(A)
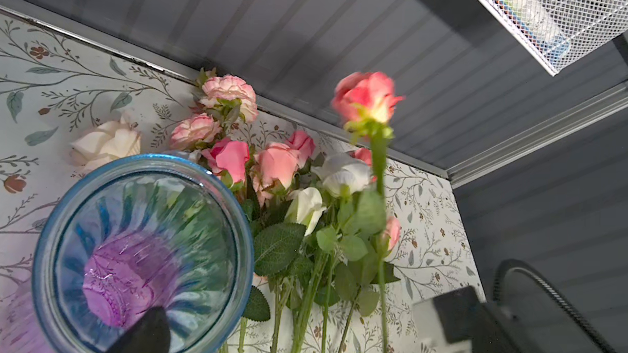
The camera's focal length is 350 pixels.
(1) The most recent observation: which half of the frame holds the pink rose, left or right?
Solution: Left
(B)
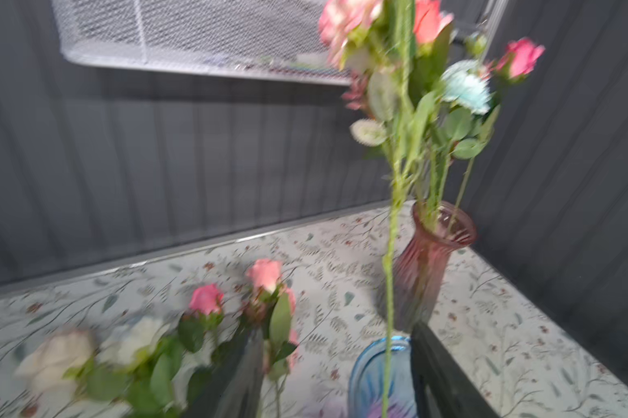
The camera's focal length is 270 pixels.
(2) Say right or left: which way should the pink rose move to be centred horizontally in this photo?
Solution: Right
